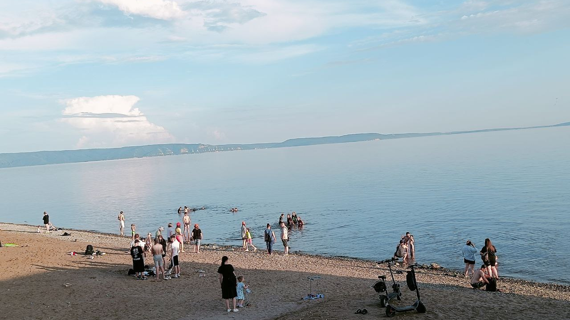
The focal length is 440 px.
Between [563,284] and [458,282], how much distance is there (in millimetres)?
4640

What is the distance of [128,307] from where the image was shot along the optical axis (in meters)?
13.9

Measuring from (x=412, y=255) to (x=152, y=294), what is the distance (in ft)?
46.2

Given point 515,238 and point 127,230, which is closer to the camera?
point 515,238

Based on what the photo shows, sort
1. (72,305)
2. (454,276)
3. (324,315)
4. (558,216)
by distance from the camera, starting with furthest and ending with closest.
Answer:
(558,216) → (454,276) → (72,305) → (324,315)

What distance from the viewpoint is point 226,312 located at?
13211 millimetres

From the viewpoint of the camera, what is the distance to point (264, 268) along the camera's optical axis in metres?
19.9

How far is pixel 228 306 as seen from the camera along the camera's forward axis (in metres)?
13.3

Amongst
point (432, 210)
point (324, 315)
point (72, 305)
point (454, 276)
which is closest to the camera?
point (324, 315)

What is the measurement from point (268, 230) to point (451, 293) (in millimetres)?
11696

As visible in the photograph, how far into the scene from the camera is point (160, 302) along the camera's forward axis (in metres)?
14.4

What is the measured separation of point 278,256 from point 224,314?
35.7ft

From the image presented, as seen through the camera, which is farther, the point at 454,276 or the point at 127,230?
the point at 127,230

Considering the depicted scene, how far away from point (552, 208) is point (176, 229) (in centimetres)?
2986

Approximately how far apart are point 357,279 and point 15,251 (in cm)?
1754

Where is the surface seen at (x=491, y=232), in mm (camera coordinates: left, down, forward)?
(-13890, 4870, 29812)

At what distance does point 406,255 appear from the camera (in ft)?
76.5

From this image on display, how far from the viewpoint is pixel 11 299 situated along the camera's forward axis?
14.5 metres

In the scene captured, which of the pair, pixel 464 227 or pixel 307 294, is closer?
pixel 307 294

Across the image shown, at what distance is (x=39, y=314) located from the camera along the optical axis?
13164mm

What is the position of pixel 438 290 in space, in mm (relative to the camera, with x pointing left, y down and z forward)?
(-5178, 4411, 14953)

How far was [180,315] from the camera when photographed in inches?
519

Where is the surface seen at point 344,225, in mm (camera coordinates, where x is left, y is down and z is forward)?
(-4919, 5398, 36656)
